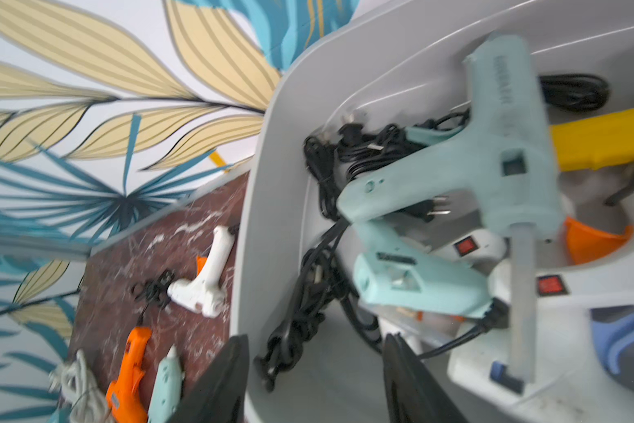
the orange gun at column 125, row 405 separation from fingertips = 45.0 centimetres
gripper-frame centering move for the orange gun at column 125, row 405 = 26.3 centimetres left, 33.0 centimetres down
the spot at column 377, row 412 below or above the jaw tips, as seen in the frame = below
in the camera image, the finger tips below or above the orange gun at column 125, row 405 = above
